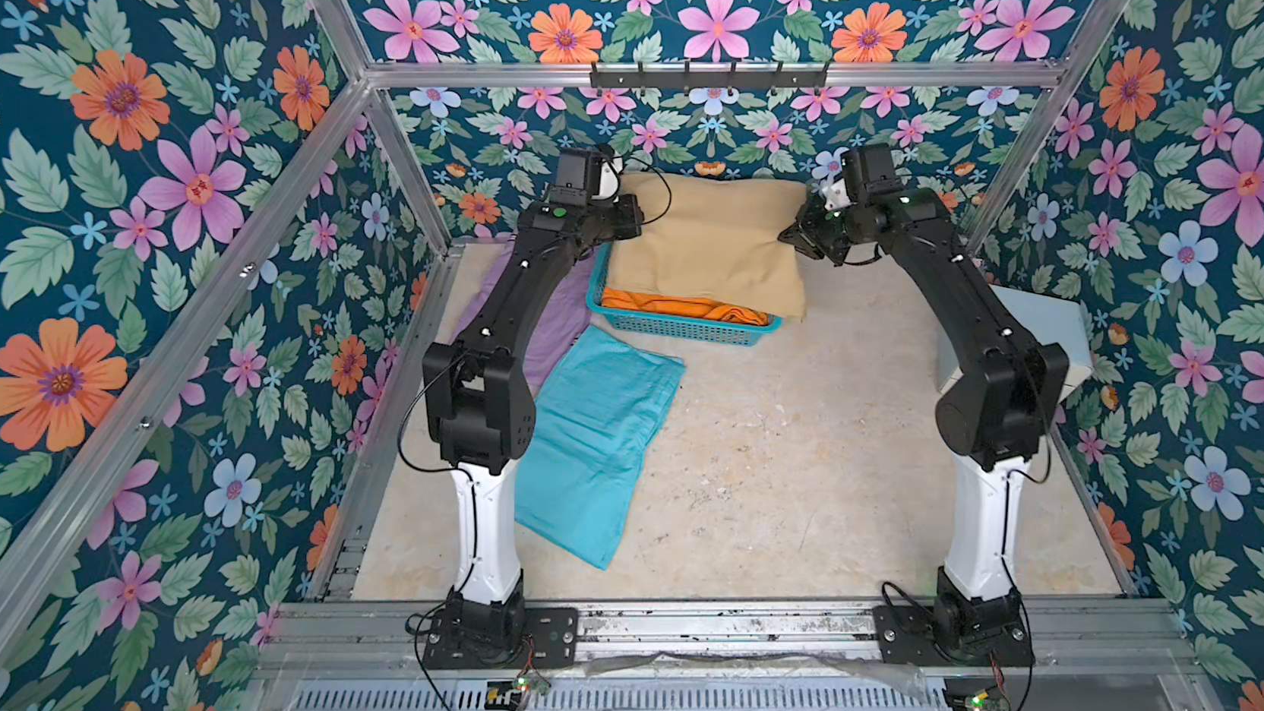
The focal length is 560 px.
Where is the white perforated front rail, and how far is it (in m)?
(649, 698), 0.713 m
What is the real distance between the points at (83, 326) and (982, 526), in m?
0.930
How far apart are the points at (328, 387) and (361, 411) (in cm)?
9.9
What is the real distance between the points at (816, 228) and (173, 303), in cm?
79.9
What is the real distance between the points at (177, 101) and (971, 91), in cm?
115.7
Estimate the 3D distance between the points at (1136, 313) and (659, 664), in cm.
85.7
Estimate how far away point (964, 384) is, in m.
0.555
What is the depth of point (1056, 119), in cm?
99.7
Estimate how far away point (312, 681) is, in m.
0.723
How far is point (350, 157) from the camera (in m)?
0.957
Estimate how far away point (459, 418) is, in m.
0.564
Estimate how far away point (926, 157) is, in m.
1.110
